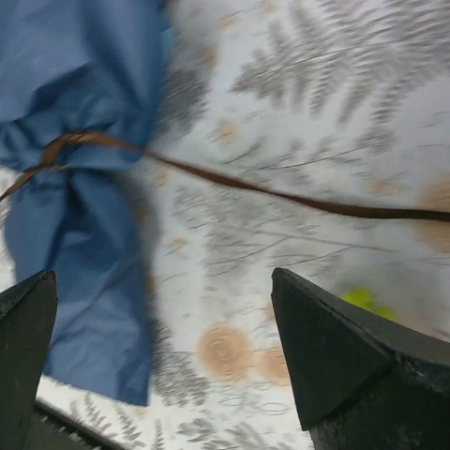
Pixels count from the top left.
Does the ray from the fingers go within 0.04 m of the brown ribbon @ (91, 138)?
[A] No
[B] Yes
[A] No
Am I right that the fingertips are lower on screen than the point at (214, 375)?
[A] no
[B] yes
[A] no
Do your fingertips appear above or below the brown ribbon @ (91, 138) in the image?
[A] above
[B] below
[B] below
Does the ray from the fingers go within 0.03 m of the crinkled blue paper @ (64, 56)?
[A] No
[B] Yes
[A] No
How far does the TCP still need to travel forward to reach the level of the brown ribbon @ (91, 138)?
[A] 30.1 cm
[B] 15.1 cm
[B] 15.1 cm
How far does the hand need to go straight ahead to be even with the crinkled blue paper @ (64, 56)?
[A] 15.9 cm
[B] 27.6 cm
[A] 15.9 cm
